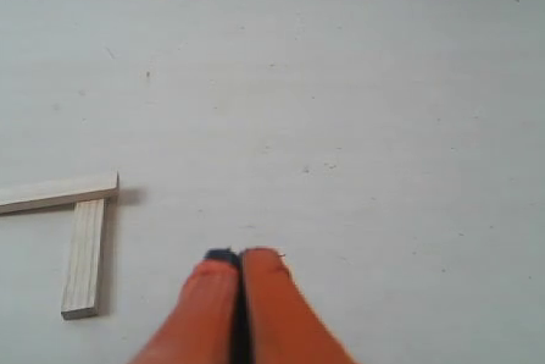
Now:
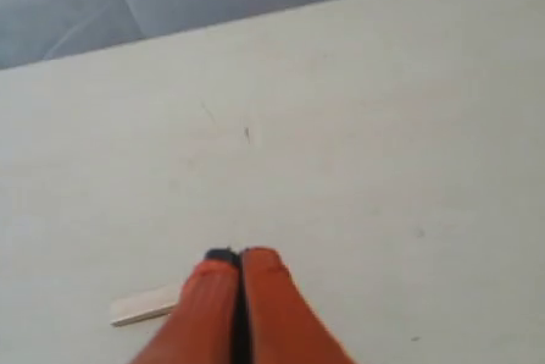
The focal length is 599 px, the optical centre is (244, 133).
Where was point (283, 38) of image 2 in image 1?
[202, 10]
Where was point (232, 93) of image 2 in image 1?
[139, 43]
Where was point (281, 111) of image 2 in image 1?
[186, 63]
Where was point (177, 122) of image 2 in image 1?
[74, 59]
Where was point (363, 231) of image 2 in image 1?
[248, 163]
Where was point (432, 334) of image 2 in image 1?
[300, 253]
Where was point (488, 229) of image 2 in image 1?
[374, 173]
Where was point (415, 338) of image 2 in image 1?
[281, 256]
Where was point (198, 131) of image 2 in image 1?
[94, 68]
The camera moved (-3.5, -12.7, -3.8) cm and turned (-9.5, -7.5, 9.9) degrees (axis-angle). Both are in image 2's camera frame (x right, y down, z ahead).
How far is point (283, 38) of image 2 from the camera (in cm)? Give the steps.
In image 1: (202, 10)
Lens distortion: small
With the camera's turn undone = (202, 10) rotated by (9.5, 7.5, -9.9) degrees = (250, -94)
Shift in y = -94 - 38 = -132 px
Pixels from centre = -94 - 133 = -227 px
Depth = (focal length · move down - pixels from centre · move ahead) / shift = (599 · (-12.7) - (-227) · (-3.8)) / (-132) = (-7607.3 - 862.6) / (-132) = -8469.9 / (-132) = 64.2 cm
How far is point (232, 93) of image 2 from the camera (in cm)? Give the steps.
In image 1: (139, 43)
Lens distortion: small
With the camera's turn undone = (139, 43) rotated by (9.5, 7.5, -9.9) degrees = (193, -46)
Shift in y = -46 - 93 = -139 px
Pixels from centre = -46 - 133 = -179 px
Depth = (focal length · move down - pixels from centre · move ahead) / shift = (599 · (-12.7) - (-179) · (-3.8)) / (-139) = (-7607.3 - 680.2) / (-139) = -8287.5 / (-139) = 59.6 cm
